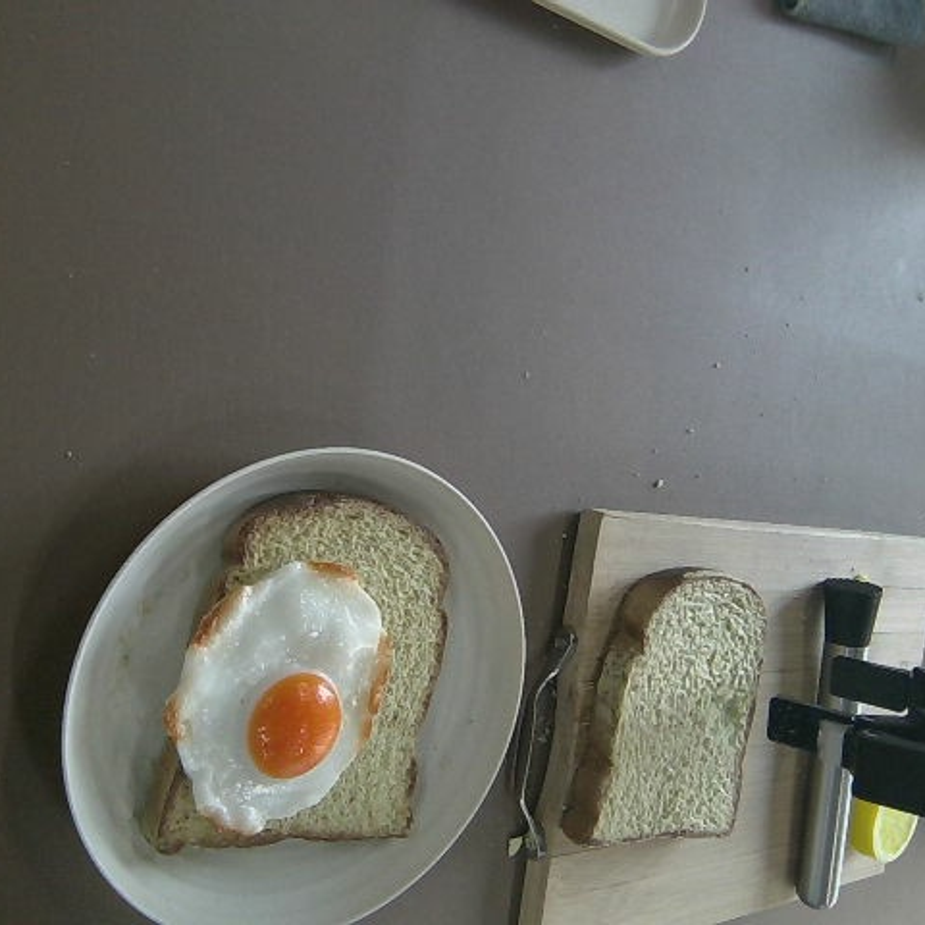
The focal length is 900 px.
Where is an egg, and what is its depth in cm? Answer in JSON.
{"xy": [274, 704], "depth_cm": 33.2}
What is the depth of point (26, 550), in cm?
31.0
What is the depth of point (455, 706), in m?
0.41
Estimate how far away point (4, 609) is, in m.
0.31
